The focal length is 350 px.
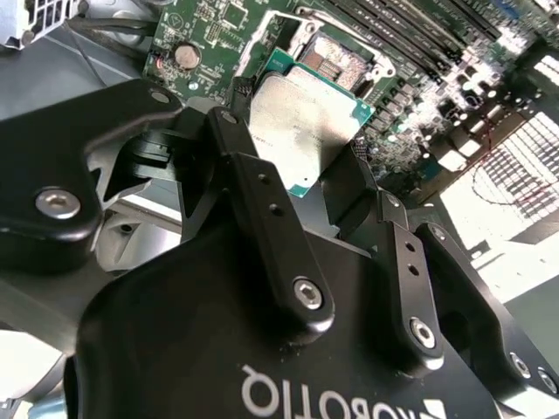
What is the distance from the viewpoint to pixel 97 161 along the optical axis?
3.19 inches

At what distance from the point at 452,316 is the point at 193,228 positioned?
8.7 cm

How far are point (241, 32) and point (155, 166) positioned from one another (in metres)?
0.215

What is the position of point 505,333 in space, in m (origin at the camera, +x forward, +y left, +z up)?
(0.096, -0.064, -0.035)

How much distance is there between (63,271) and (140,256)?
1.278ft

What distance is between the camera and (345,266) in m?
0.092

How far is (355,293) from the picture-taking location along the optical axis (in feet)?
0.284

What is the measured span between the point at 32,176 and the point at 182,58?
0.257m

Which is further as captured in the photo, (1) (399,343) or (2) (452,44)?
(2) (452,44)

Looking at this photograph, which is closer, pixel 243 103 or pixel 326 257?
pixel 326 257

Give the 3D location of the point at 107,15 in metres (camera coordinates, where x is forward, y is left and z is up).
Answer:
(0.287, 0.142, 0.162)

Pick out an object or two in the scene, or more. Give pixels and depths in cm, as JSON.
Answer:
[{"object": "cpu", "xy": [301, 108], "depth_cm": 14.6}]

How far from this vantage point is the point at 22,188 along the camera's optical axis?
0.061m

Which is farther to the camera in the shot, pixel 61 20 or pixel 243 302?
pixel 61 20

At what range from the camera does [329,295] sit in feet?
0.233

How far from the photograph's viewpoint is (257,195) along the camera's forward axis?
0.276 ft

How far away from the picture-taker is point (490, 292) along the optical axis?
108mm

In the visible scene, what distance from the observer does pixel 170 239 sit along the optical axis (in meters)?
0.454
